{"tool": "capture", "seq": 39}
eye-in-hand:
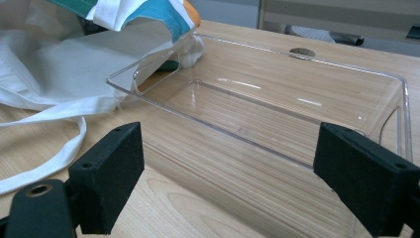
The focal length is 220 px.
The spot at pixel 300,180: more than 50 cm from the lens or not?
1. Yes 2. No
2.
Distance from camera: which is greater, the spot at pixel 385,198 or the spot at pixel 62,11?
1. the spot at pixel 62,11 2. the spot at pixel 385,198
1.
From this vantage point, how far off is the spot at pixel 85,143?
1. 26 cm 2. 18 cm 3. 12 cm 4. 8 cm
1.
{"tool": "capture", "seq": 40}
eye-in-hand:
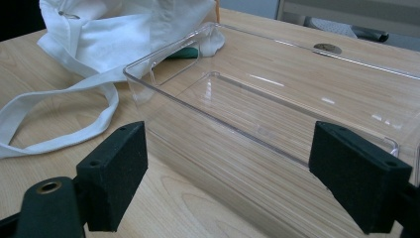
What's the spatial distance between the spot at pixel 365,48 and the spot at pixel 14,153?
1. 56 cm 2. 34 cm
1.
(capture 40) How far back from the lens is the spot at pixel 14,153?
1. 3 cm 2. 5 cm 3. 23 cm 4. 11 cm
3.
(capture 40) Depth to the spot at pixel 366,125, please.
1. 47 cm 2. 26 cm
2.
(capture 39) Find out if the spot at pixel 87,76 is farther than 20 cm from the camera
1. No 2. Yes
2.
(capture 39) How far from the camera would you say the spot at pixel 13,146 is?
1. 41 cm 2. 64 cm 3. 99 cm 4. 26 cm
4.
